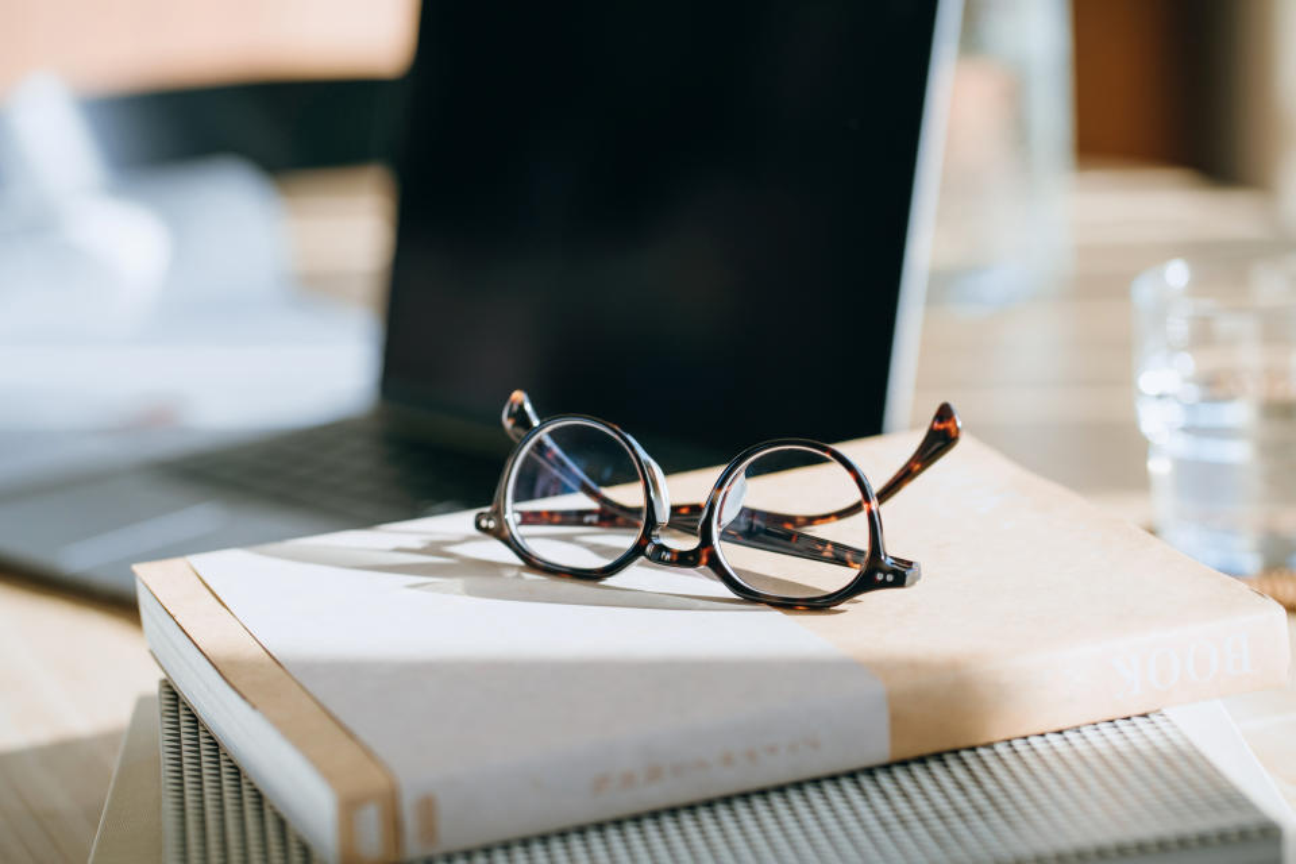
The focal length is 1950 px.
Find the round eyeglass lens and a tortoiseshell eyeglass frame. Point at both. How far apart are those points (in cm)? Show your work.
Round eyeglass lens: at (793, 524), depth ~ 63.2 cm
Tortoiseshell eyeglass frame: at (706, 512), depth ~ 58.9 cm
Gap in the image plane ~ 3.0 cm
Depth gap = 63.2 - 58.9 = 4.3 cm
Total distance = sqrt(gap in the image plane**2 + depth gap**2) = sqrt(3.0**2 + 4.3**2) = 5.2 cm
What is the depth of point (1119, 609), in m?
0.552
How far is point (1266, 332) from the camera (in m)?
0.815
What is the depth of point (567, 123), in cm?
92.6
